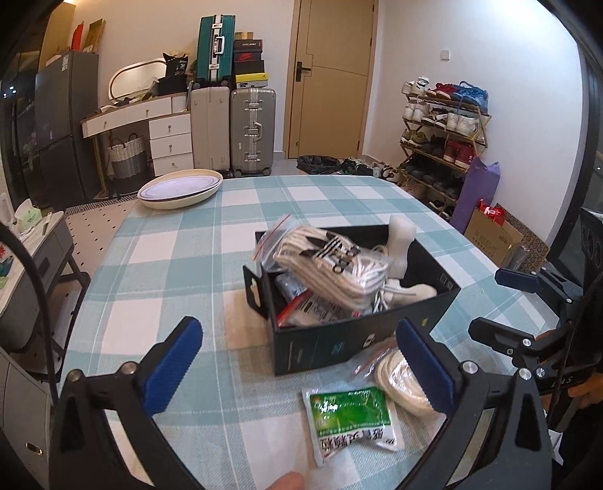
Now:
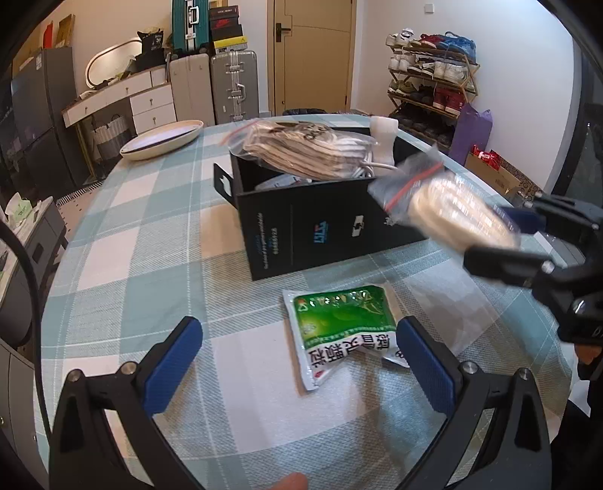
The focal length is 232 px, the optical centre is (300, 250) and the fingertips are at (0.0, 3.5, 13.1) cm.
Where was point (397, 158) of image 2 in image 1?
[409, 259]
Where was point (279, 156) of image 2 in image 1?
[307, 273]
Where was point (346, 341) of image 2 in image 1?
[350, 434]
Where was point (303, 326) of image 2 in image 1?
[318, 420]
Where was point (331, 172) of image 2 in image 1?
[353, 303]
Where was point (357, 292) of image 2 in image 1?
[361, 392]
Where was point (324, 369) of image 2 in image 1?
[331, 452]
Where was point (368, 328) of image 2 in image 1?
[367, 423]
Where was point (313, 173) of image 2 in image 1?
[337, 299]
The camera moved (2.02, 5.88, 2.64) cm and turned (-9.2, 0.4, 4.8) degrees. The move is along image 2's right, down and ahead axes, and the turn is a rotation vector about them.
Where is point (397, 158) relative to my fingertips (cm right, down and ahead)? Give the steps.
In image 1: (409, 259)
Lens distortion: too large to triangulate
Estimated depth ≈ 22.2 cm
Right of the camera ≈ 10.5 cm
Down from the camera ≈ -10.0 cm
From the fingertips = (right, down, depth) - fingertips = (10.5, -10.0, 22.2) - (0.0, 3.5, 13.1) = (10.5, -13.5, 9.1) cm
Between the fingers? no
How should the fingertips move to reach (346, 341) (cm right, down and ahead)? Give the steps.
In image 1: (350, 434)
Lens distortion: too large to triangulate
Estimated depth ≈ 12.3 cm
Right of the camera ≈ 2.6 cm
Down from the camera ≈ 5.2 cm
From the fingertips = (right, down, depth) - fingertips = (2.6, 5.2, 12.3) - (0.0, 3.5, 13.1) = (2.6, 1.7, -0.8) cm
Between the fingers? maybe
